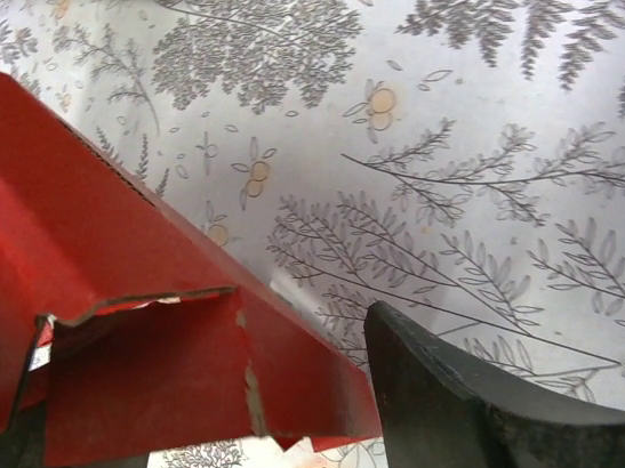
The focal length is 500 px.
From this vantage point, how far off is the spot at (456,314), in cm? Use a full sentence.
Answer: The range from the camera to the spot at (456,314) is 17.4 cm.
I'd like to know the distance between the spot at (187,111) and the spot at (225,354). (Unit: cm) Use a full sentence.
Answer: The real-world distance between the spot at (187,111) and the spot at (225,354) is approximately 20.1 cm.
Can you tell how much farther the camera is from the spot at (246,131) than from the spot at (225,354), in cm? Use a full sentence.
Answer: Relative to the camera, the spot at (246,131) is deeper than the spot at (225,354) by 15.8 cm.
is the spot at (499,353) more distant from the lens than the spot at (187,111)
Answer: Nope.
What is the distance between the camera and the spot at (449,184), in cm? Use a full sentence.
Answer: From the lens, the spot at (449,184) is about 18.0 cm away.
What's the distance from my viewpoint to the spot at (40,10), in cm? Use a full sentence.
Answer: From the lens, the spot at (40,10) is about 32.6 cm away.
